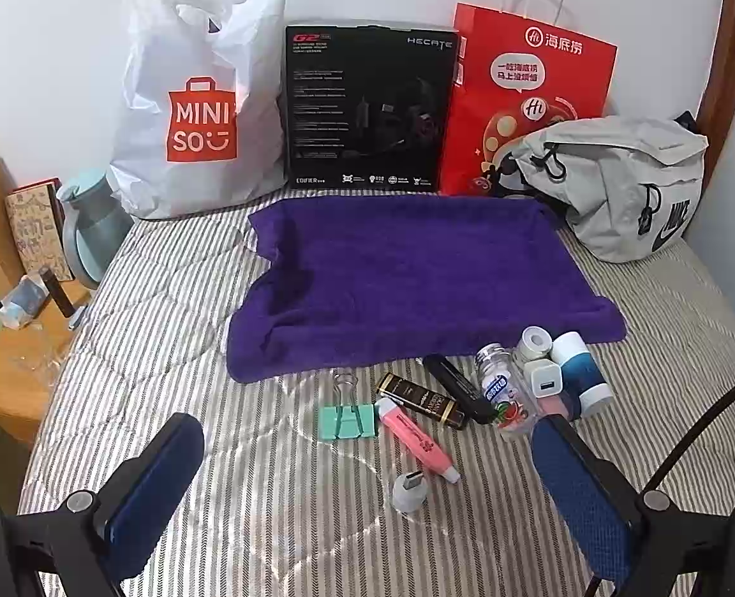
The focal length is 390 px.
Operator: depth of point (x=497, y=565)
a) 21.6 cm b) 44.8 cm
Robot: a
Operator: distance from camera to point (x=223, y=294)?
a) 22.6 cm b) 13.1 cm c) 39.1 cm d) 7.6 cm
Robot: c
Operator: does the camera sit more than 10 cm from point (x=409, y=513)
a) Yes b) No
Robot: a
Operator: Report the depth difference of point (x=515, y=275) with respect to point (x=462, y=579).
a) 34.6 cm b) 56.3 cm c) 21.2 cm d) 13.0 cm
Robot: c
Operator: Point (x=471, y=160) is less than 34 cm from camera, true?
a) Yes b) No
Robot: b
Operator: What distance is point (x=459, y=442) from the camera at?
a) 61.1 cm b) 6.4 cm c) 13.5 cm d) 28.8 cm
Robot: d
